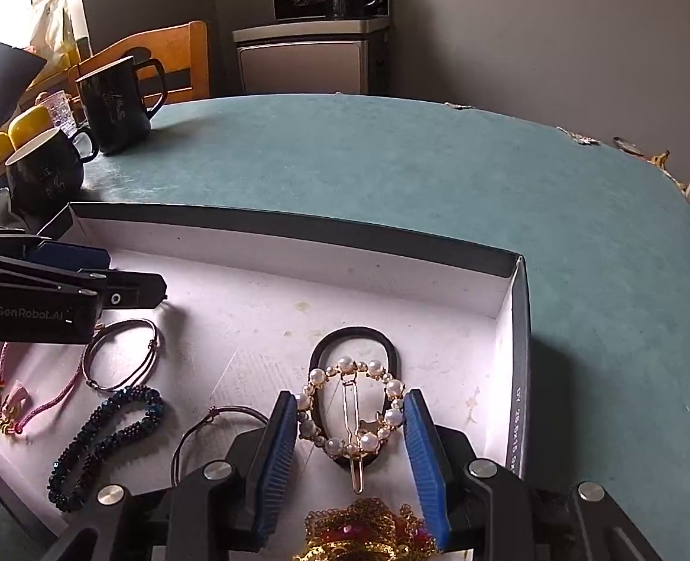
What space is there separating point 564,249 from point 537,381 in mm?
109

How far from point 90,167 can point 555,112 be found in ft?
4.36

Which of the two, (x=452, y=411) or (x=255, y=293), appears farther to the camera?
(x=255, y=293)

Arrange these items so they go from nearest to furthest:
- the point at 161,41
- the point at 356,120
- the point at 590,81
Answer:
the point at 356,120, the point at 161,41, the point at 590,81

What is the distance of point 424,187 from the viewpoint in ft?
0.85

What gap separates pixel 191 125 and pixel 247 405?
398 millimetres

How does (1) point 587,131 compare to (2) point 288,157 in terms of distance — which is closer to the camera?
(2) point 288,157

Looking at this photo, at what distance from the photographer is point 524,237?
21.5cm

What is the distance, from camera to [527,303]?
12.1 cm

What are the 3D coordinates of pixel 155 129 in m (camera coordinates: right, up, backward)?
(-0.253, 0.209, -0.415)

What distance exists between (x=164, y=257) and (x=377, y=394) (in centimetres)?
15.8

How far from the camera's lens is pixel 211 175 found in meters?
0.29

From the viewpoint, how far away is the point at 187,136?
37.6 centimetres

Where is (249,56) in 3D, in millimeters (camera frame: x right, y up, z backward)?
(-276, 660, -893)

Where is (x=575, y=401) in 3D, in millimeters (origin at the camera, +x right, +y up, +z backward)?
(104, -52, -133)

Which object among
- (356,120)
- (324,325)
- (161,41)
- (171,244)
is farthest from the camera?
(161,41)

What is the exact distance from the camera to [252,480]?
0.236 feet

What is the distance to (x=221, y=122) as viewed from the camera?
39.5 cm

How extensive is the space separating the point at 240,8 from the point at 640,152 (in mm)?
1513

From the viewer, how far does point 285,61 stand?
885mm

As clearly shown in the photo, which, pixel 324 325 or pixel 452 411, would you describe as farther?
pixel 324 325

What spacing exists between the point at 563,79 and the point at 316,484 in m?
1.36

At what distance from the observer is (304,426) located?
0.386 feet
